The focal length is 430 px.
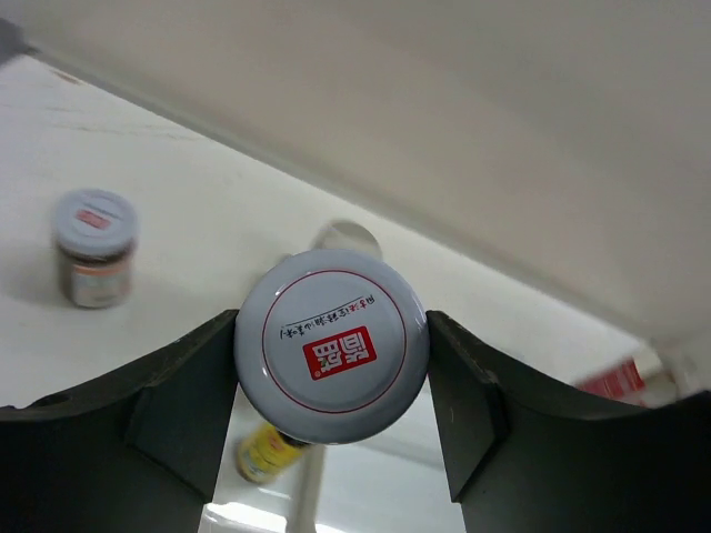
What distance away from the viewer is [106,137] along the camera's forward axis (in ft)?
1.71

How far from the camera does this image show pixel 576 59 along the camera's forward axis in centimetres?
49.2

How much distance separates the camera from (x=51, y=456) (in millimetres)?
55

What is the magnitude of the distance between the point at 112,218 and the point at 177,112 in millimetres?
321

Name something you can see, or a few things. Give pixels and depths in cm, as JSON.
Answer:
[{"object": "squat jar", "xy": [331, 361], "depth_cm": 12.1}]

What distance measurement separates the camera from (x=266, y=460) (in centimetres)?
32.7

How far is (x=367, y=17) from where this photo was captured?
0.49 metres

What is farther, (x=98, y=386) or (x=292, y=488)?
(x=292, y=488)

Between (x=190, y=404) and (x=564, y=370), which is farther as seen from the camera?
(x=564, y=370)

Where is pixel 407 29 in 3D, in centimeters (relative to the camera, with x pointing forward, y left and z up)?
(49.6, -6.9, 28.1)

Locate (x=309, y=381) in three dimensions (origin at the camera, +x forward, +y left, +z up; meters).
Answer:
(0.119, 0.010, -0.030)

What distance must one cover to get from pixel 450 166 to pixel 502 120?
9.3 cm

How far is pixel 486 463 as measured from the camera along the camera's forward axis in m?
0.08

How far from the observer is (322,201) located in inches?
24.80

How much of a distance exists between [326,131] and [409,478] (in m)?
0.45

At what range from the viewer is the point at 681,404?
3.8cm

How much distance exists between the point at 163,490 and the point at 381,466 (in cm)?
37.9

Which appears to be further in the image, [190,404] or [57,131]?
[57,131]
